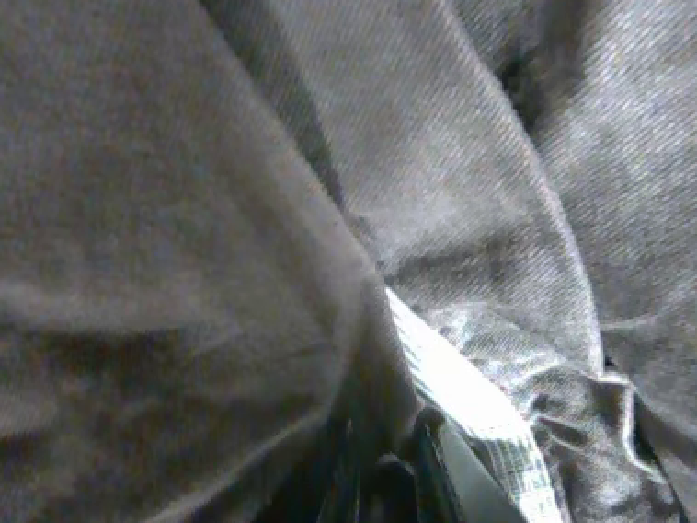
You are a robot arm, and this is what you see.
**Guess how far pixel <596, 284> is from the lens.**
3.4 in

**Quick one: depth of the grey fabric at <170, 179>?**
3.0 in

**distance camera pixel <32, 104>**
2.7 in

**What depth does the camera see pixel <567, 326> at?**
3.4 in

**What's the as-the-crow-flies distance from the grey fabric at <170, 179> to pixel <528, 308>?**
2.1 in

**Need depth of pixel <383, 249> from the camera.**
3.3 in

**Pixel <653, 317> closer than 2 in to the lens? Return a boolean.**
false

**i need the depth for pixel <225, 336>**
3.5 in

